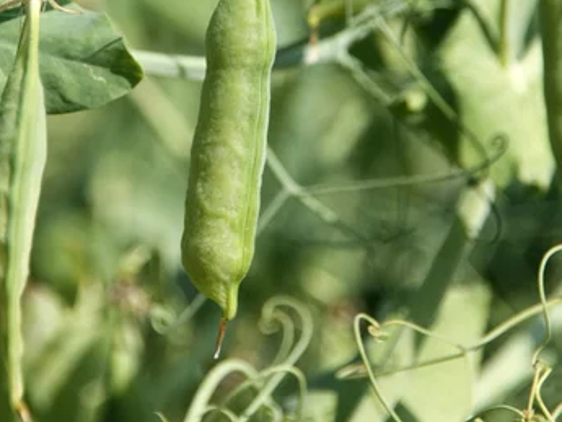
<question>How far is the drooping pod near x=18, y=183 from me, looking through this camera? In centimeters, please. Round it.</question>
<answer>26</answer>
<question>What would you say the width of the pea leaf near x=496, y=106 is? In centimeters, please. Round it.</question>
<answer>2</answer>
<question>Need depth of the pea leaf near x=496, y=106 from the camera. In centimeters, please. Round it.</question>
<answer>36</answer>
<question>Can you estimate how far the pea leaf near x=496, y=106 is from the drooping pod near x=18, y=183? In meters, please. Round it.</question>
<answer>0.13</answer>
